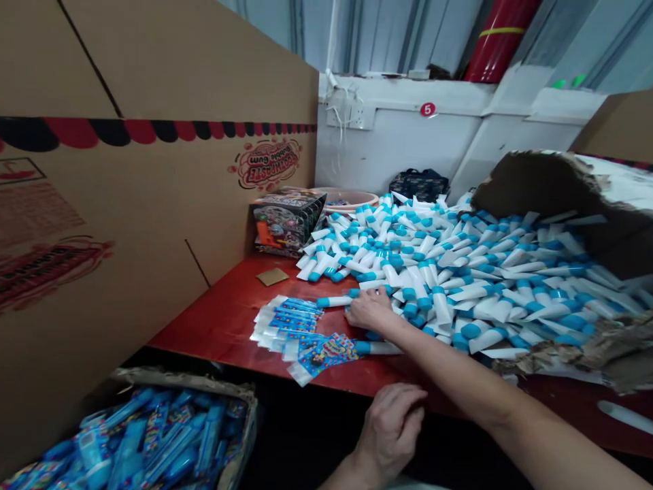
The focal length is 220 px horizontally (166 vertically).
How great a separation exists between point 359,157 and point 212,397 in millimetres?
1071

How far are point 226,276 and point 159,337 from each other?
0.201 metres

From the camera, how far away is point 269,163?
2.011ft

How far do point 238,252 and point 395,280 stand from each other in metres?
0.429

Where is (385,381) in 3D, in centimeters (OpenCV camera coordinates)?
(10.3, 31.3, 36.0)

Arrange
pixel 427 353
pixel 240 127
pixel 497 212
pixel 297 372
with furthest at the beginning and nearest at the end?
pixel 497 212 > pixel 240 127 > pixel 297 372 > pixel 427 353

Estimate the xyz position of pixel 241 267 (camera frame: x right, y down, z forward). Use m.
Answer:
(-0.232, 0.082, 0.623)

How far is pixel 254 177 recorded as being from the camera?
0.571m

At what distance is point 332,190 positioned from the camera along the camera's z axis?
0.970m

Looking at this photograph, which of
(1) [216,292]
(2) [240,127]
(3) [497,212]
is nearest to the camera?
(2) [240,127]

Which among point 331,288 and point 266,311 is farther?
point 331,288

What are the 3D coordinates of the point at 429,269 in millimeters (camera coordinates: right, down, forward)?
(273, 86, 539)

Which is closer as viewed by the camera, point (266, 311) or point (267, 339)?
point (267, 339)

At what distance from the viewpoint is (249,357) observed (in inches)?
15.54

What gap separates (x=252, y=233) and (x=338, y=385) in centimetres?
50.8

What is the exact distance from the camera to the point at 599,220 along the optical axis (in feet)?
1.573

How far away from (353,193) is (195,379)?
0.997 m

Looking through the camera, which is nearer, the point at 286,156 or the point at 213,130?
the point at 213,130

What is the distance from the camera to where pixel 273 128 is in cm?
58.0

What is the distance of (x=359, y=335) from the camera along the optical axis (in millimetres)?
427

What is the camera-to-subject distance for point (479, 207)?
0.626m

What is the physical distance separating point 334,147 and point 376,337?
2.907 ft

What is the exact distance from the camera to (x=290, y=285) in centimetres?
55.8
